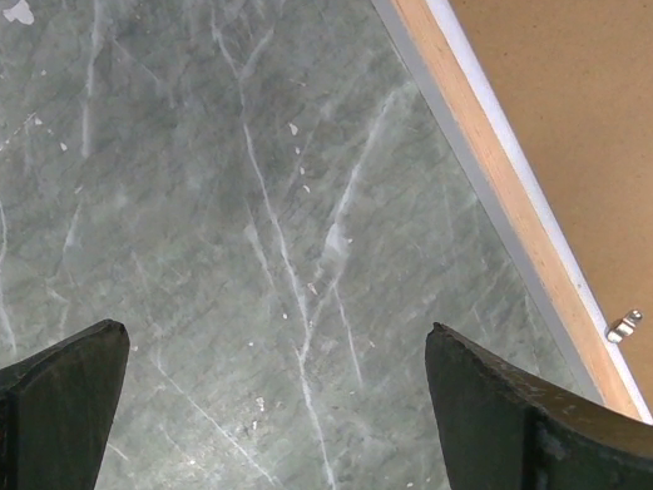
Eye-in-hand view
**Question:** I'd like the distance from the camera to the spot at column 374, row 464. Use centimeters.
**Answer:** approximately 30.4cm

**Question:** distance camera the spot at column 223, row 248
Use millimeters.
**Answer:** approximately 273mm

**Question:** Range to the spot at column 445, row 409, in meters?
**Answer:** approximately 0.128m

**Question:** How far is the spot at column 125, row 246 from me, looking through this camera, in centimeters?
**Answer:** approximately 26.3cm

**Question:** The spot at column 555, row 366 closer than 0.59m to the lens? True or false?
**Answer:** true

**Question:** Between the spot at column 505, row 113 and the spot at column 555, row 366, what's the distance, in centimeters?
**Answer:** approximately 14.8cm

